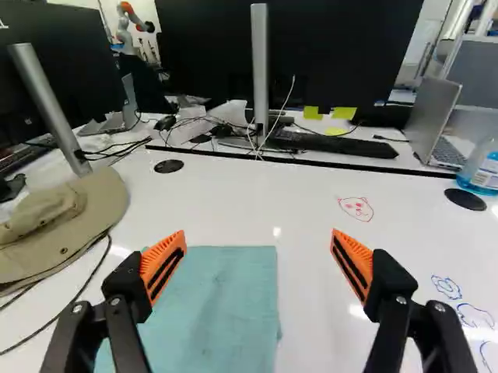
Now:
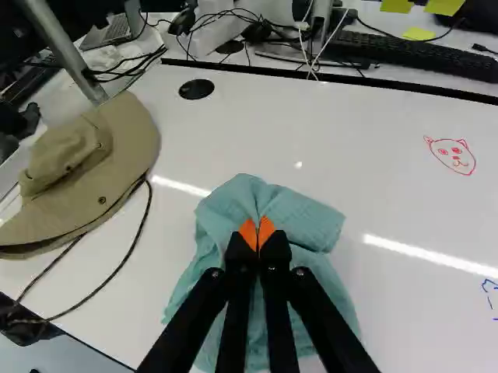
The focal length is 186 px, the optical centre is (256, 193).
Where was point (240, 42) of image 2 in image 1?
[209, 136]
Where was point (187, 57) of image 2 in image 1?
[166, 145]
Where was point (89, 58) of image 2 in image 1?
[84, 142]
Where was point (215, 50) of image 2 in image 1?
[188, 140]
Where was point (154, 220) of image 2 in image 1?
[106, 267]
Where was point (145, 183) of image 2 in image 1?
[106, 236]
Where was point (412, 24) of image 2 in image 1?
[331, 125]
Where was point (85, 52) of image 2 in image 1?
[81, 137]
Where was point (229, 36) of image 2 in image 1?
[201, 132]
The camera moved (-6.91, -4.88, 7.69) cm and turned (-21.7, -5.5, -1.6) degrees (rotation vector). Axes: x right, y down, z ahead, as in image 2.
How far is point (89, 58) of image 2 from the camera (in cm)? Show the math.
Same point in image 1: (84, 142)
Lens distortion: too large to triangulate
Depth by eye: about 66.2 cm
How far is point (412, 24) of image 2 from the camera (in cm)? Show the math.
Same point in image 1: (331, 125)
Lens distortion: too large to triangulate
Depth by eye: about 58.1 cm
